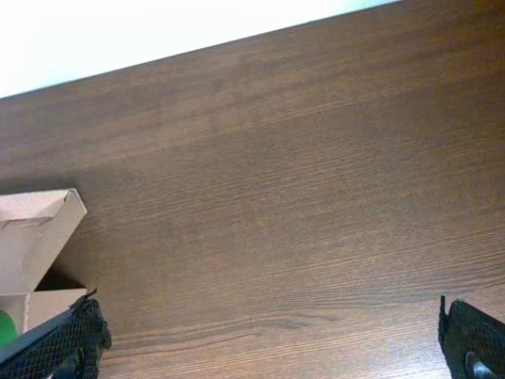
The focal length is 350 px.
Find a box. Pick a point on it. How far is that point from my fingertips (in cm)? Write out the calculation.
Where the fingertips would meet: at (274, 318), depth ≈ 9.5 cm
Box: at (4, 233), depth ≈ 46.1 cm
Ahead = object depth − fingertip depth = 46.1 − 9.5 = 36.6 cm
Right of the fingertips ≈ -36.4 cm
Down from the fingertips ≈ 2.2 cm
Distance = √(ahead² + right² + down²) = √(36.6² + (-36.4)² + 2.2²) = 51.7 cm
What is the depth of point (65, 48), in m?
0.482
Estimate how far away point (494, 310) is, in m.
0.413
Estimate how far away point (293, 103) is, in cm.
49.8
